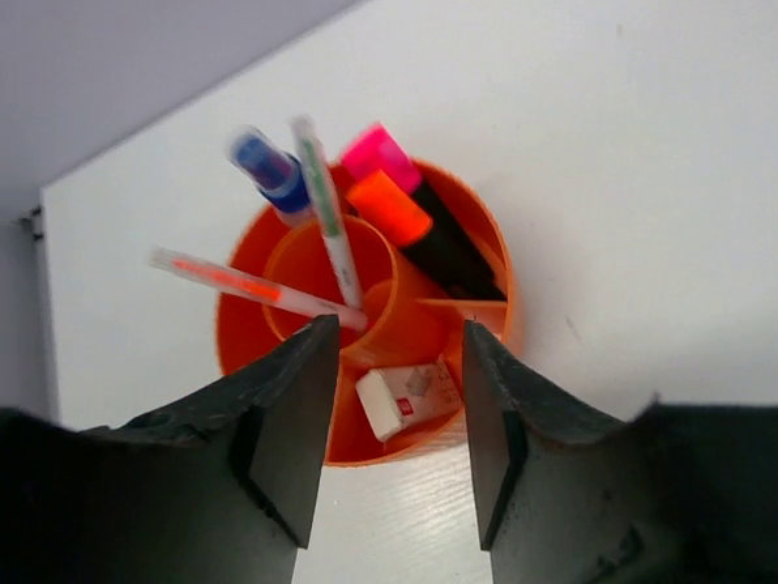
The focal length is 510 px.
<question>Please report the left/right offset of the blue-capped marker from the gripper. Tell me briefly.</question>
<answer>5.4 centimeters to the left, more or less.</answer>
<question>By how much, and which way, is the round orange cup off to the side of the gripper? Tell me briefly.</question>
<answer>It's 4.1 centimeters to the right.</answer>
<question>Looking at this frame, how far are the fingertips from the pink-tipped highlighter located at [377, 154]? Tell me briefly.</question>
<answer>Looks like 11.6 centimeters.</answer>
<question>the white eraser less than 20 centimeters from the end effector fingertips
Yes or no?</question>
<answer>Yes.</answer>
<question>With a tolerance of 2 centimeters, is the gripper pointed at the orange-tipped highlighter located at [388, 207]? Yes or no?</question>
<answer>No.</answer>
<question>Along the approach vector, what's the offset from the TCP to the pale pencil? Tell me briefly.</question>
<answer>It's 6.9 centimeters.</answer>
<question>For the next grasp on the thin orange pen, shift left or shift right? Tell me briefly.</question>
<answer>Left, no doubt.</answer>
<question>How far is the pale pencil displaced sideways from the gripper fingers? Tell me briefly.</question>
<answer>It's 3.2 centimeters to the left.</answer>
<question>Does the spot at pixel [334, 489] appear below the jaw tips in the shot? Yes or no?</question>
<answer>Yes.</answer>
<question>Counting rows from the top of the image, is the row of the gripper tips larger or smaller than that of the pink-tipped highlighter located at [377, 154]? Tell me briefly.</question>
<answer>The row number is larger for the gripper tips.</answer>
